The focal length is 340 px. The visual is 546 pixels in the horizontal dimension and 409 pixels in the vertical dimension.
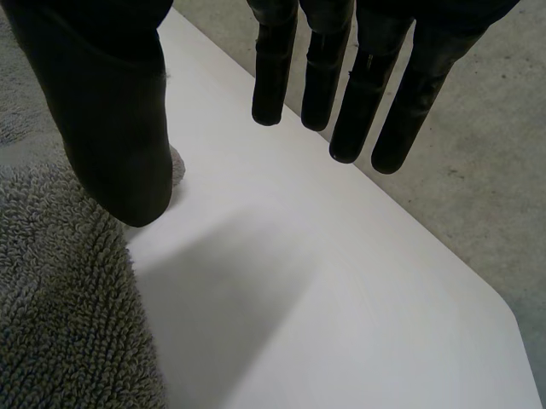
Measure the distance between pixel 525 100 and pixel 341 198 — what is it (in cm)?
32.7

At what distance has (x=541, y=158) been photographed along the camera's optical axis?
0.524 m

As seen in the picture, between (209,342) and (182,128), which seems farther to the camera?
(182,128)

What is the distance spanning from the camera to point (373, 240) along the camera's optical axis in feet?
1.494

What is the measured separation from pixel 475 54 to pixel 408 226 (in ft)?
0.964

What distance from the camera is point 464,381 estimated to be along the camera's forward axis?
345 mm

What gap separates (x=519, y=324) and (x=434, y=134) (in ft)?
1.237

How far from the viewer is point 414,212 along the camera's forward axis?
634mm

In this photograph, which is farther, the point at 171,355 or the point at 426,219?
the point at 426,219

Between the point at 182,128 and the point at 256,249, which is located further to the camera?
the point at 182,128

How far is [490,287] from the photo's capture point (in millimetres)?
600

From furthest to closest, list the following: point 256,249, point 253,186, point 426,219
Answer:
point 426,219
point 253,186
point 256,249

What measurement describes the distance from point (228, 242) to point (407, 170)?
0.451 meters

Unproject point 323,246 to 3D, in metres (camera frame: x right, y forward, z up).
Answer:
(0.059, 0.369, -0.049)

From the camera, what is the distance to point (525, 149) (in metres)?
0.530

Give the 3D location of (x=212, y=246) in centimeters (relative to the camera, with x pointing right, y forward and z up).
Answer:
(-4.7, 27.4, -3.7)

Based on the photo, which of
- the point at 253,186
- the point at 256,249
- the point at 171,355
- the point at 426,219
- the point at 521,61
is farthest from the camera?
the point at 426,219

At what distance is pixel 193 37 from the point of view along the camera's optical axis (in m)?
0.672

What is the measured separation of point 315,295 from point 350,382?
75mm

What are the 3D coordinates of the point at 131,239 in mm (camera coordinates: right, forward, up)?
(-98, 237, -26)

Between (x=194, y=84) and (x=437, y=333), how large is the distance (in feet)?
1.512

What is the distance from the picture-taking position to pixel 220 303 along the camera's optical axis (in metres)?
0.239

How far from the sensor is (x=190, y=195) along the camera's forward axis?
0.309m
